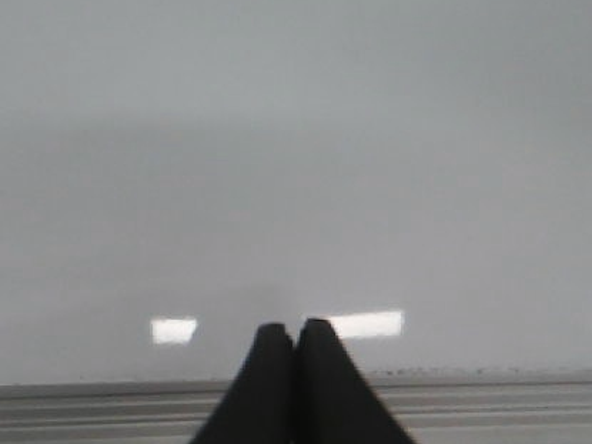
[request] I need the actual distance from the point at column 283, row 384 to the point at column 226, row 6, not the on-screen one. I need it in inches.
[reply] 5.4
[request] camera to the point at column 395, row 180 distance pls
I need it in inches.
[reply] 7.8
[request] Range to the point at column 116, row 374, in inches?
[reply] 7.3
[request] Which object lies further away from the lens, the point at column 283, row 384 or the point at column 226, row 6?
[reply] point at column 226, row 6
[request] The point at column 150, row 383 vs the point at column 284, row 421, which is nearer the lens?
[reply] point at column 284, row 421
[request] Range to the point at column 218, row 130, in inches?
[reply] 7.7
